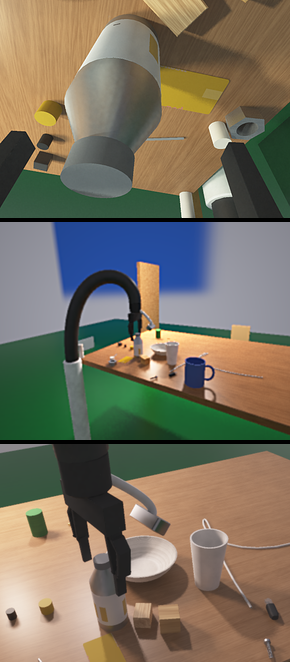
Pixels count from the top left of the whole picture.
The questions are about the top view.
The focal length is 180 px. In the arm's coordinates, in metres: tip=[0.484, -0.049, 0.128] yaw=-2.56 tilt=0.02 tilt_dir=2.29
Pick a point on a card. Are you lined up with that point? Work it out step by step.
Card: pixel (190, 89)
Spot straight below the gripper: (132, 107)
Error right in the image ≈ 0.060 m
Error up in the image ≈ -0.042 m (as if seen from straight overhead; perspective puts the point's pixel above the landing spot)
Image right, in the arm's axes = (cos(yaw), sin(yaw)) = (cos(-2.56), sin(-2.56)) = (-0.836, -0.549)
Image up, in the arm's axes = (-sin(yaw), cos(yaw)) = (0.549, -0.836)
Move = error right * image right + error up * image up = 0.060 * (-0.836, -0.549) + (-0.042) * (0.549, -0.836) = (-0.073, 0.002) m
New position = tip + move = (0.484, -0.049) + (-0.073, 0.002) = (0.411, -0.047) m
Distance to move = sqrt((-0.073)^2 + 0.002^2) = 0.073 m
Lined up (within 0.02 m)? 0.073 >= 0.02, so no
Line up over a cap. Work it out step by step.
Cap: pixel (219, 135)
Spot straight below the gripper: (132, 107)
Error right in the image ≈ 0.102 m
Error up in the image ≈ -0.092 m
Image right, in the arm's axes = (cos(yaw), sin(yaw)) = (cos(-2.56), sin(-2.56)) = (-0.836, -0.549)
Image up, in the arm's axes = (-sin(yaw), cos(yaw)) = (0.549, -0.836)
Move = error right * image right + error up * image up = 0.102 * (-0.836, -0.549) + (-0.092) * (0.549, -0.836) = (-0.136, 0.021) m
New position = tip + move = (0.484, -0.049) + (-0.136, 0.021) = (0.348, -0.028) m
Distance to move = sqrt((-0.136)^2 + 0.021^2) = 0.138 m
Lined up to begin with (within 0.02 m)? 0.138 >= 0.02, so no
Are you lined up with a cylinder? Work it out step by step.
Cylinder: pixel (48, 113)
Spot straight below the gripper: (132, 107)
Error right in the image ≈ -0.107 m
Error up in the image ≈ -0.072 m
Image right, in the arm's axes = (cos(yaw), sin(yaw)) = (cos(-2.56), sin(-2.56)) = (-0.836, -0.549)
Image up, in the arm's axes = (-sin(yaw), cos(yaw)) = (0.549, -0.836)
Move = error right * image right + error up * image up = -0.107 * (-0.836, -0.549) + (-0.072) * (0.549, -0.836) = (0.050, 0.119) m
New position = tip + move = (0.484, -0.049) + (0.050, 0.119) = (0.534, 0.070) m
Distance to move = sqrt(0.050^2 + 0.119^2) = 0.129 m
Lined up (within 0.02 m)? 0.129 >= 0.02, so no
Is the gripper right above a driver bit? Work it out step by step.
Driver bit: pixel (165, 138)
Spot straight below the gripper: (132, 107)
Error right in the image ≈ 0.040 m
Error up in the image ≈ -0.130 m
Image right, in the arm's axes = (cos(yaw), sin(yaw)) = (cos(-2.56), sin(-2.56)) = (-0.836, -0.549)
Image up, in the arm's axes = (-sin(yaw), cos(yaw)) = (0.549, -0.836)
Move = error right * image right + error up * image up = 0.040 * (-0.836, -0.549) + (-0.130) * (0.549, -0.836) = (-0.105, 0.087) m
New position = tip + move = (0.484, -0.049) + (-0.105, 0.087) = (0.379, 0.038) m
Distance to move = sqrt((-0.105)^2 + 0.087^2) = 0.136 m
Lined up (within 0.02 m)? 0.136 >= 0.02, so no
